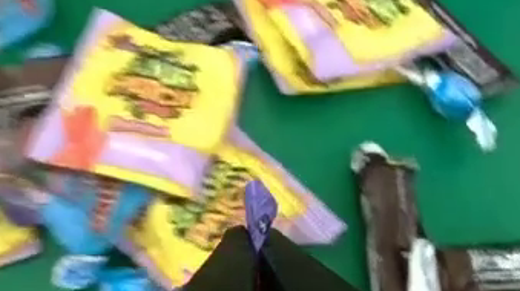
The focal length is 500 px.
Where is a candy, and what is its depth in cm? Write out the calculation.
Pixel: (138, 118)
Edge pixels: (63, 84), (230, 124)
Span in pixels = √((230 - 63)² + (124 - 84)²) = 172 px
Actual span ≈ 7.5 cm
Depth = focal length × actual span / span in pixels = 500 × 7.5 / 172 = 21.8 cm
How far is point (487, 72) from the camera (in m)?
0.246
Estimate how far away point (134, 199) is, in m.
0.200
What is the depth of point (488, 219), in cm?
22.1
